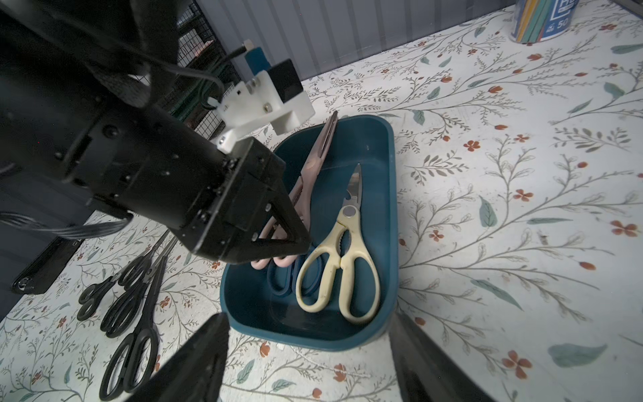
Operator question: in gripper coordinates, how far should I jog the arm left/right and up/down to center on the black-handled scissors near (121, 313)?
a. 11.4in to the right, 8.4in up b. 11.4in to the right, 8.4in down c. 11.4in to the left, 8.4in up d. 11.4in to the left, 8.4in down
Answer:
d. 11.4in to the left, 8.4in down
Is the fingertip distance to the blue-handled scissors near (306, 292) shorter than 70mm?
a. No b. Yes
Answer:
a. No
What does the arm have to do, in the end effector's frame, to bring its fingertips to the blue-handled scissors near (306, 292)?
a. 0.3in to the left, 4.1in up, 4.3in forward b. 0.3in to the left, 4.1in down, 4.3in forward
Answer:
b. 0.3in to the left, 4.1in down, 4.3in forward
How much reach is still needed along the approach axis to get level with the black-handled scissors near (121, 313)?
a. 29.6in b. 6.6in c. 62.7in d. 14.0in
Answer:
b. 6.6in
